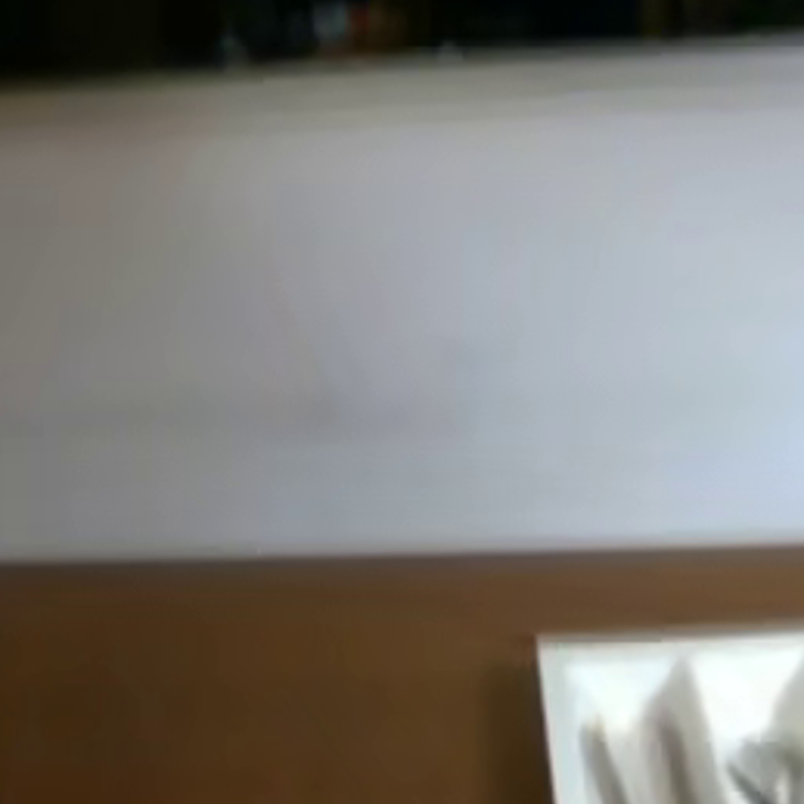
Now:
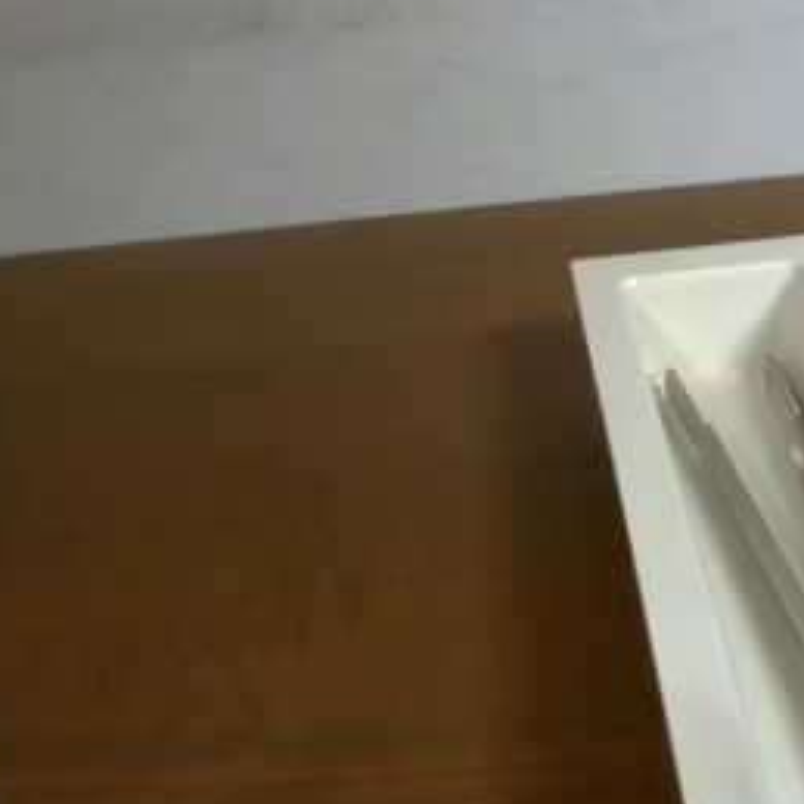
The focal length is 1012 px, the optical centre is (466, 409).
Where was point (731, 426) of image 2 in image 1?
[631, 768]
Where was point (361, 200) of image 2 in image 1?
[388, 540]
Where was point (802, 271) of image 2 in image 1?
[681, 663]
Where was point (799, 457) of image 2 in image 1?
[668, 797]
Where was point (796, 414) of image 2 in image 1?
[667, 767]
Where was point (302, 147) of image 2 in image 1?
[350, 503]
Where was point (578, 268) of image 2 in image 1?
[541, 648]
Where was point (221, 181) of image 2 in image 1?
[289, 521]
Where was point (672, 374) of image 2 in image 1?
[595, 729]
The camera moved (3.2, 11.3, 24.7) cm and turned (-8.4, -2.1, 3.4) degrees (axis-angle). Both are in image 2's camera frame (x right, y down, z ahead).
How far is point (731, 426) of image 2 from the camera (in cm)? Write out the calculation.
In image 1: (631, 768)
Lens distortion: small
Corrected for the turn = (631, 768) rotated by (8.4, 2.1, -3.4) degrees = (678, 599)
Disparity in y = 599 - 426 = 173 px
Pixels from centre = 599 - 409 = 190 px
Depth = (focal length × move down - pixels from centre × move ahead) / disparity = (1012 × 11.3 - 190 × 24.7) / 173 = (11435.6 - 4693) / 173 = 6742.6 / 173 = 39.0 cm
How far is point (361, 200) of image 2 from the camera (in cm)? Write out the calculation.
In image 1: (388, 540)
Lens distortion: small
Corrected for the turn = (388, 540) rotated by (8.4, 2.1, -3.4) degrees = (429, 394)
Disparity in y = 394 - 200 = 194 px
Pixels from centre = 394 - 409 = -15 px
Depth = (focal length × move down - pixels from centre × move ahead) / disparity = (1012 × 11.3 - (-15) × 24.7) / 194 = (11435.6 - (-370.5)) / 194 = 11806.1 / 194 = 60.9 cm
